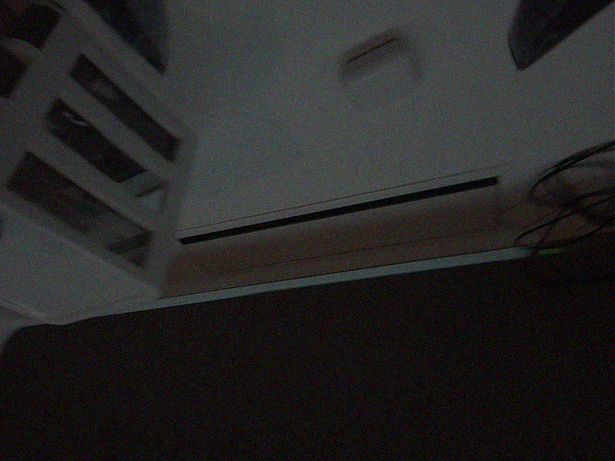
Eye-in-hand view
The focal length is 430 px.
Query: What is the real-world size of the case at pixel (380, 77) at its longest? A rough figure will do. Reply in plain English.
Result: The physical length of the case at pixel (380, 77) comes to roughly 6 cm.
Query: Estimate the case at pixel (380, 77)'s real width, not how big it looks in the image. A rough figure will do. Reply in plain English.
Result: The case at pixel (380, 77) measures 4 cm across.
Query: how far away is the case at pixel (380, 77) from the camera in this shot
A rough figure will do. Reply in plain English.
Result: The depth of the case at pixel (380, 77) is 32 cm.
